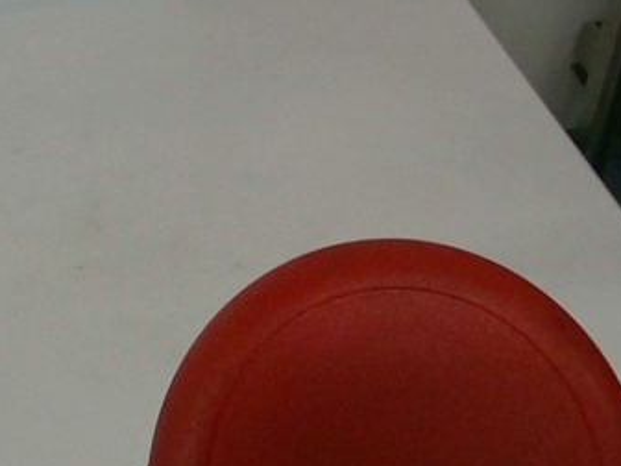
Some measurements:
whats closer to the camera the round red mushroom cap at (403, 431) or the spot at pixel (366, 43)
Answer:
The round red mushroom cap at (403, 431).
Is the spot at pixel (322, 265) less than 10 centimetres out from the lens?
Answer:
Yes.
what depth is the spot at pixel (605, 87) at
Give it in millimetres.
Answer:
1163 millimetres.
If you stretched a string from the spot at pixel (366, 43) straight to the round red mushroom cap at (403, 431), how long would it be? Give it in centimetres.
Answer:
60.3 centimetres.
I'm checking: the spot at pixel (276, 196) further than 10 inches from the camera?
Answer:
Yes.
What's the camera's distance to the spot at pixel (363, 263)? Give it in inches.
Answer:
2.7 inches.
